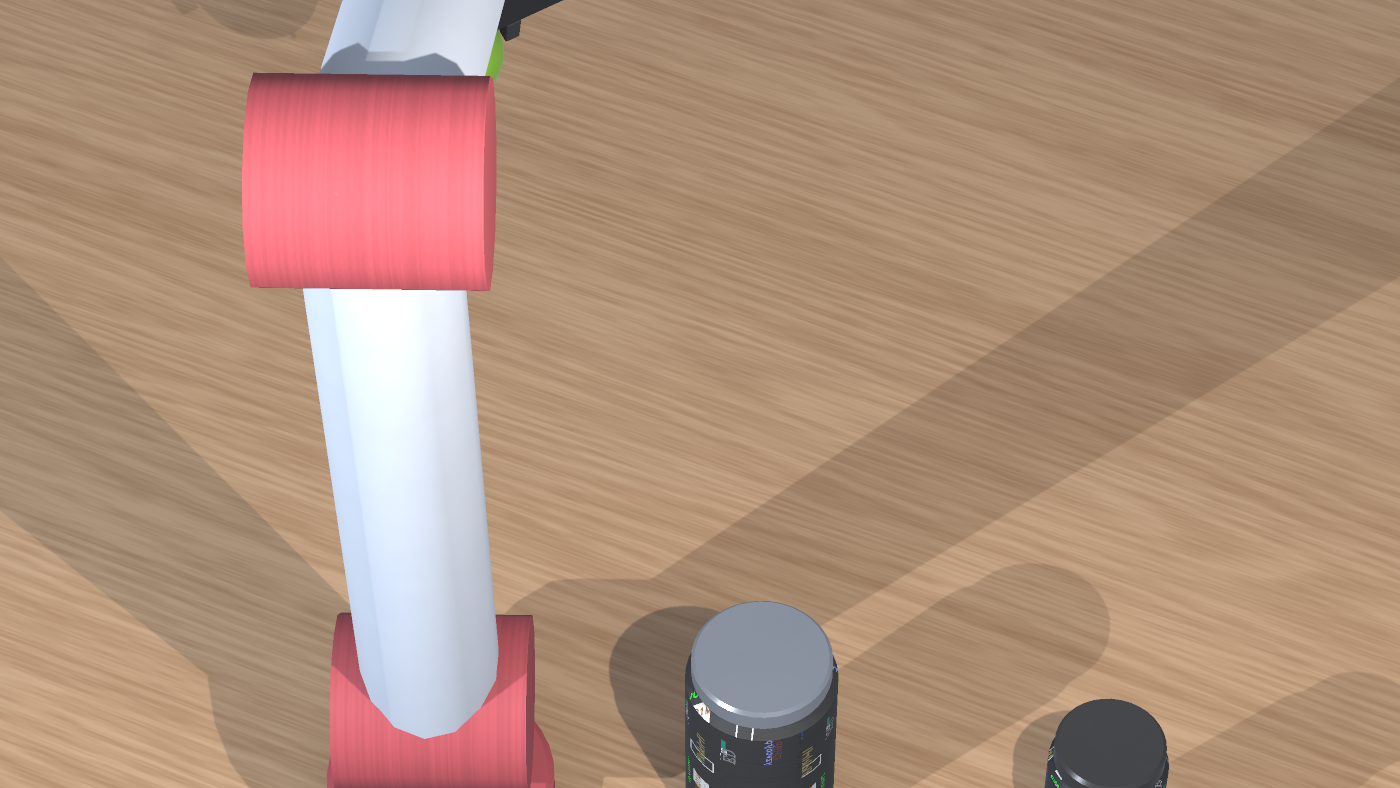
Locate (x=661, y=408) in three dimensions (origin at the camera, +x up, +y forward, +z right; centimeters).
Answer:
(-0.9, 272.1, -2.4)

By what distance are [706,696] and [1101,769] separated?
22.3 centimetres

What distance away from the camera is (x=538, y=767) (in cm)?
251.2

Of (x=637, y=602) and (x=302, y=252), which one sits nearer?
(x=302, y=252)

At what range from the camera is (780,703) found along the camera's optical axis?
7.878 feet

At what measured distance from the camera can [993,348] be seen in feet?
9.025

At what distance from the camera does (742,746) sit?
95.14 inches

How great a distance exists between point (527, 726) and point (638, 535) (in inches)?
10.37

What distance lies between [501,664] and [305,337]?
418 millimetres

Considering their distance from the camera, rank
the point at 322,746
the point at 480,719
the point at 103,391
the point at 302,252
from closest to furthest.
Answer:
the point at 302,252 → the point at 480,719 → the point at 322,746 → the point at 103,391

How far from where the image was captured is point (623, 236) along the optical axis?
280.9 centimetres

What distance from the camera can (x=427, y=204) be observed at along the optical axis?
1.956 meters

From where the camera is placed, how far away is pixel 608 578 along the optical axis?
103.91 inches

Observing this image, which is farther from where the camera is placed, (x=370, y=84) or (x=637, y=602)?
(x=637, y=602)

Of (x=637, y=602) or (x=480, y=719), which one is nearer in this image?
(x=480, y=719)

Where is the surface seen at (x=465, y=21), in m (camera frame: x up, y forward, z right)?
(0.178, 2.073, -0.112)

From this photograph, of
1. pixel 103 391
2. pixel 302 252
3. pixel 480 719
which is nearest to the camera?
pixel 302 252

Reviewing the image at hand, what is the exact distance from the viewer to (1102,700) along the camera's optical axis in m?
2.428

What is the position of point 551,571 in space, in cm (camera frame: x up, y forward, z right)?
(-10.8, 264.2, -9.1)

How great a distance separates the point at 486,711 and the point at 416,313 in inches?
16.64

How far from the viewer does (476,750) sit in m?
2.408

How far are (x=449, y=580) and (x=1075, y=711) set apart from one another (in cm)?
38.6

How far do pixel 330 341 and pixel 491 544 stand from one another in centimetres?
59.9
